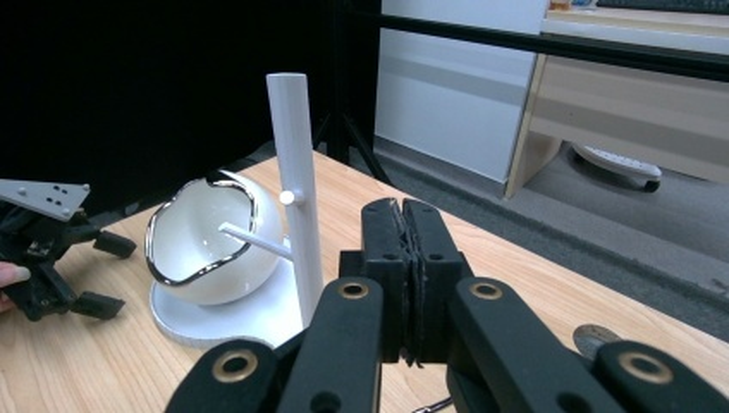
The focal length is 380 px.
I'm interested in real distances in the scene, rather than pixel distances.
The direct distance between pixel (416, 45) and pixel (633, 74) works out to 82.0 cm.
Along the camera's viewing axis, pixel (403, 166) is 191.0 cm out.
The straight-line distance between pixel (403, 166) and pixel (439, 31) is 78.2 cm.
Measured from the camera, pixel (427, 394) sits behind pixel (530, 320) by 25.7 cm.
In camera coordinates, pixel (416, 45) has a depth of 162.5 cm.
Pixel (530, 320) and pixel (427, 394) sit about 29.5 cm from each other.
